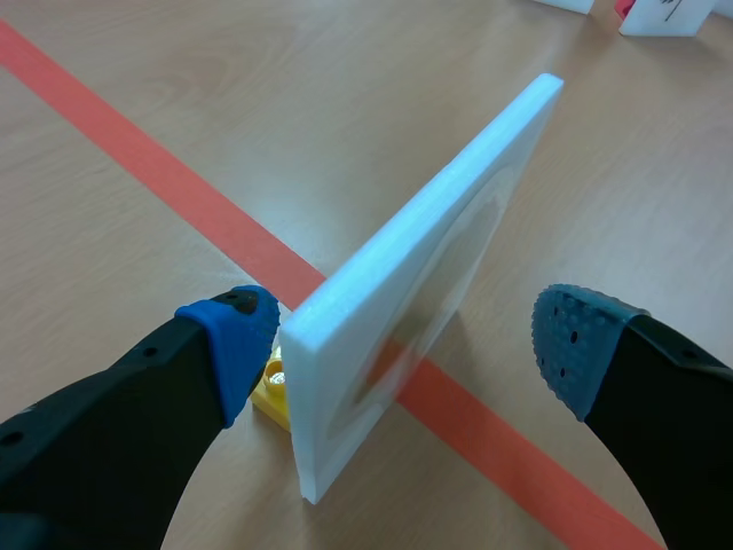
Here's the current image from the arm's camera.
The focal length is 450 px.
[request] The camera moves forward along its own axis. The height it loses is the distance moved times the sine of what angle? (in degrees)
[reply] 57 deg
